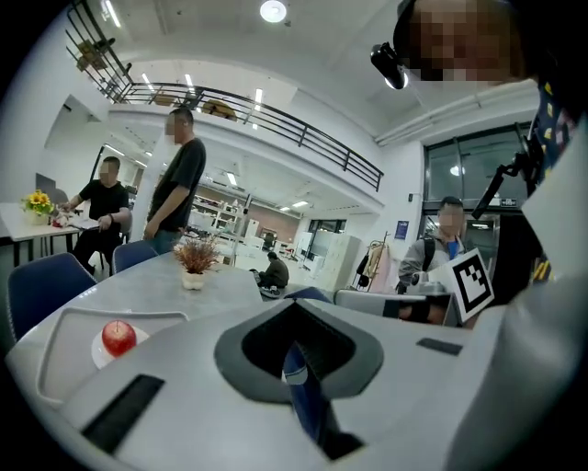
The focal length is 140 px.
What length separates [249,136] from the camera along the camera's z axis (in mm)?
2211

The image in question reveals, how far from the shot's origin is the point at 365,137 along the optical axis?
3.389 metres

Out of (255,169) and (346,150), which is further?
(255,169)

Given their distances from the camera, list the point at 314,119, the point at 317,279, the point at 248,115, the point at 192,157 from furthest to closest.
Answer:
the point at 317,279, the point at 314,119, the point at 248,115, the point at 192,157

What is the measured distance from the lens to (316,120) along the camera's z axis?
2.896 m

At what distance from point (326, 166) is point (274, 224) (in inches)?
134.07

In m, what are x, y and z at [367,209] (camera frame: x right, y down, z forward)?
(2.055, -0.677, 3.536)

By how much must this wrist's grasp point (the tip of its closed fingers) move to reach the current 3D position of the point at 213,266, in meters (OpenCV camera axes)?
(-0.563, 0.173, 0.771)

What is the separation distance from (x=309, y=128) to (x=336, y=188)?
1570 mm

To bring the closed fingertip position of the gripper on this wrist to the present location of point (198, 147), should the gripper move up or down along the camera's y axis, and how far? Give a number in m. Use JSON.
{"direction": "up", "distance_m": 0.642}

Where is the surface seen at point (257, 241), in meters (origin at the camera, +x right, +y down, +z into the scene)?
(-1.419, 0.306, 5.441)

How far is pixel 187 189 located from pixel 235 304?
2.463 ft

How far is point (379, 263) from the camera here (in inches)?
104.88

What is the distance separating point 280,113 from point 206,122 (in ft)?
5.140

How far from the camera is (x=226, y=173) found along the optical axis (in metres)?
3.702

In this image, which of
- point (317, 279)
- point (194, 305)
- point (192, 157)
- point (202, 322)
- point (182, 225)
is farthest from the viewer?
point (317, 279)

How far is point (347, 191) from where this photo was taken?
3.066 m

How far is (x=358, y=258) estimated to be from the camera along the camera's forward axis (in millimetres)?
3747

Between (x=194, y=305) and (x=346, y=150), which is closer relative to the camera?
(x=194, y=305)

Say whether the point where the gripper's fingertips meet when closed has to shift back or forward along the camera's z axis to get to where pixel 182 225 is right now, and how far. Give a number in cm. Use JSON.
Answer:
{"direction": "forward", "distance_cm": 78.4}

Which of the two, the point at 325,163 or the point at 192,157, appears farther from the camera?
the point at 325,163

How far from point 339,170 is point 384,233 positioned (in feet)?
6.336

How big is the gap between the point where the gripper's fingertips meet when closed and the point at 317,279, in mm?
4781

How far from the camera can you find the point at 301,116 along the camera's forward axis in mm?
2779

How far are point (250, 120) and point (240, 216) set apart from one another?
2.080 metres

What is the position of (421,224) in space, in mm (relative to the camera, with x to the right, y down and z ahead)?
(2942, -205, 2536)

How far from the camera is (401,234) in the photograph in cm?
272.3
